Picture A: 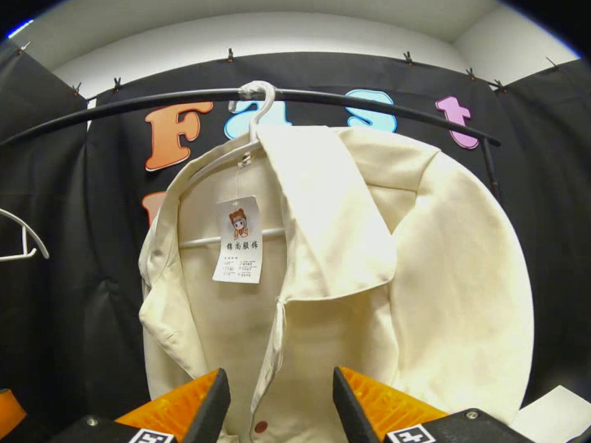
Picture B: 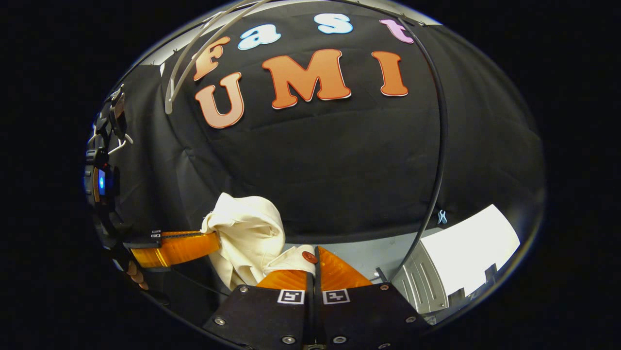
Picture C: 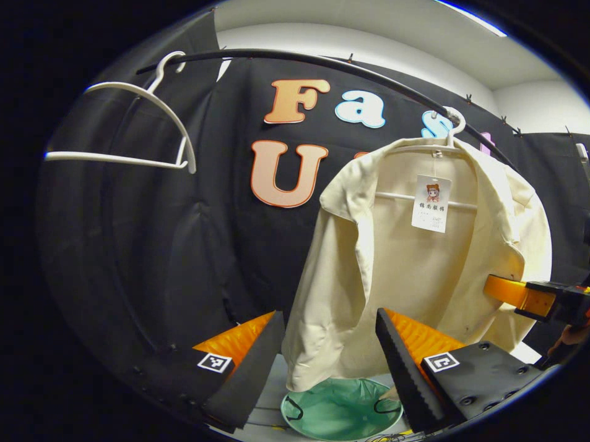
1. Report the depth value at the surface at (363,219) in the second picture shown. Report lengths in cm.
It's roughly 81.2cm from the lens.
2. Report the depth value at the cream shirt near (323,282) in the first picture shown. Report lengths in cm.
Roughly 15.5cm from the viewpoint.
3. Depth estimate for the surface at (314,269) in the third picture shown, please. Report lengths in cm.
Maybe 31.3cm.
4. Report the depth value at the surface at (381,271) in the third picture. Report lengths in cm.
About 27.7cm from the camera.
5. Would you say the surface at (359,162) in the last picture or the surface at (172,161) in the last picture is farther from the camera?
The surface at (172,161) in the last picture sits farther back.
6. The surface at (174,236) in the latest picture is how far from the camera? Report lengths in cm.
The depth is 68.8cm.
